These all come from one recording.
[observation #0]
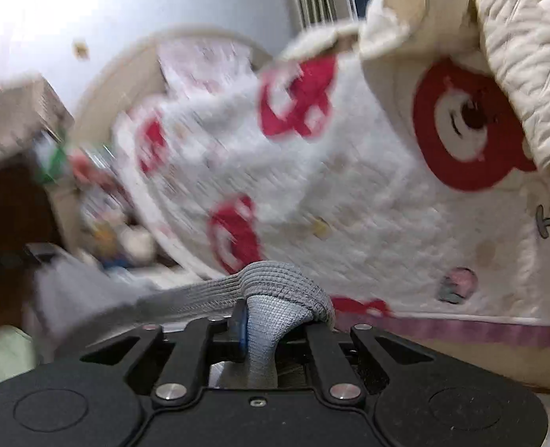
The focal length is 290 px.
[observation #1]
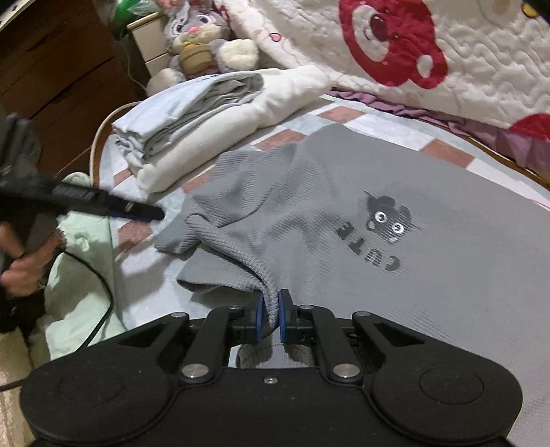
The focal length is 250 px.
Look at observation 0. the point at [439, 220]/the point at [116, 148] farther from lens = the point at [116, 148]
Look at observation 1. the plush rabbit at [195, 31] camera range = 51.9 centimetres
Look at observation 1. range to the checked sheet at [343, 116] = 39.4 centimetres
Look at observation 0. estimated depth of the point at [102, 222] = 90.5 centimetres
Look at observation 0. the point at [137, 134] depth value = 104.7 centimetres
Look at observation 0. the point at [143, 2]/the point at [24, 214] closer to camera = the point at [24, 214]
